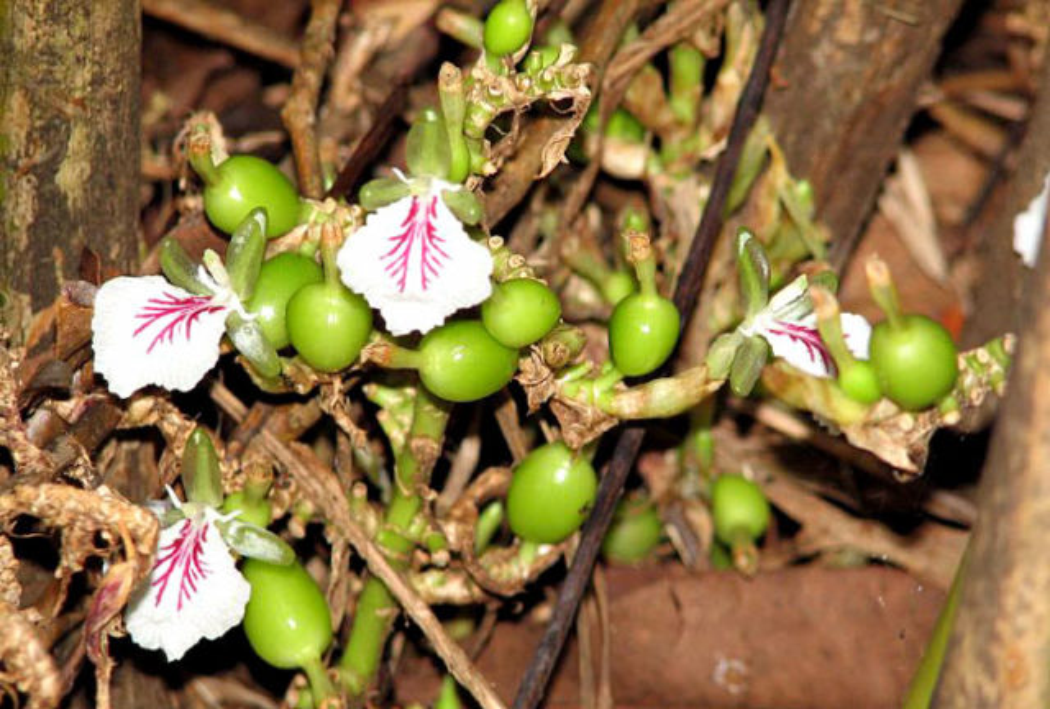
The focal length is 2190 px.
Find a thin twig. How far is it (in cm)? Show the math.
Location: (371, 141)
Edge pixels: (337, 197), (404, 77)
Apparent span = sqrt((404 - 337)**2 + (197 - 77)**2) = 137 px
True span ~ 1.8 cm
Depth = focal length * true span / apparent span = 2190 * 1.8 / 137 = 28.8 cm
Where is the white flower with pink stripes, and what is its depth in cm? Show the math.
Location: (189, 586)
Edge pixels: (168, 660), (214, 507)
Apparent span = sqrt((214 - 168)**2 + (660 - 507)**2) = 160 px
True span ~ 1.9 cm
Depth = focal length * true span / apparent span = 2190 * 1.9 / 160 = 26.0 cm
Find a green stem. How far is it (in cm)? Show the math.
Location: (396, 540)
Edge pixels: (353, 691), (432, 396)
Apparent span = sqrt((432 - 353)**2 + (691 - 396)**2) = 305 px
True span ~ 3.9 cm
Depth = focal length * true span / apparent span = 2190 * 3.9 / 305 = 28.0 cm
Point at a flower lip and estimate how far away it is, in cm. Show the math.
Location: (415, 261)
Edge pixels: (365, 224), (476, 304)
Apparent span = sqrt((476 - 365)**2 + (304 - 224)**2) = 137 px
True span ~ 1.5 cm
Depth = focal length * true span / apparent span = 2190 * 1.5 / 137 = 24.0 cm
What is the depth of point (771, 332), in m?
0.26
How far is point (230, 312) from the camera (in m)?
0.26
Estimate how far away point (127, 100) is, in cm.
27.3
